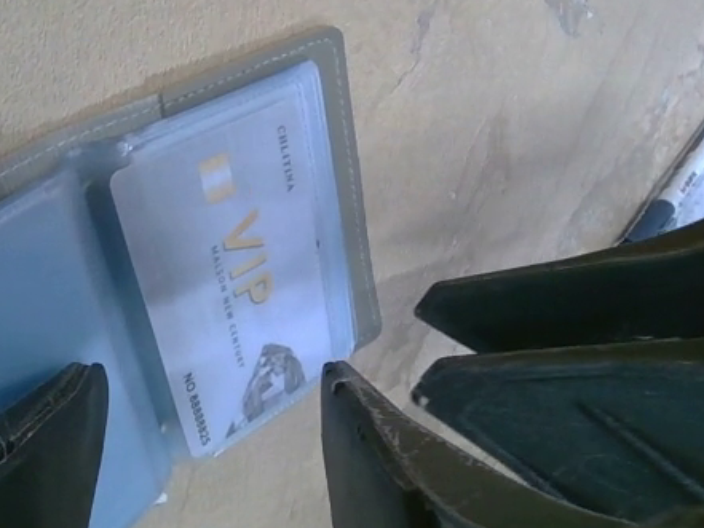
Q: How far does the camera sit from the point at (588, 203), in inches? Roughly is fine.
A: Estimated at 13 inches.
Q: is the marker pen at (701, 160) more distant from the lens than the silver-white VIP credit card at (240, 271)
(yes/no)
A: Yes.
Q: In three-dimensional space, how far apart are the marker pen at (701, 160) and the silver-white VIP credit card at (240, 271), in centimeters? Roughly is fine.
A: About 30 centimeters, straight-line.
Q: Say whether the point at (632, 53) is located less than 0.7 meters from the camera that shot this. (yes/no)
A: Yes.
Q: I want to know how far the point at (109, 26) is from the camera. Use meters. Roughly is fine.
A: 0.14 meters, roughly.
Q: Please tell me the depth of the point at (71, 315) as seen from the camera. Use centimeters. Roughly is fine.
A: The depth is 14 centimeters.
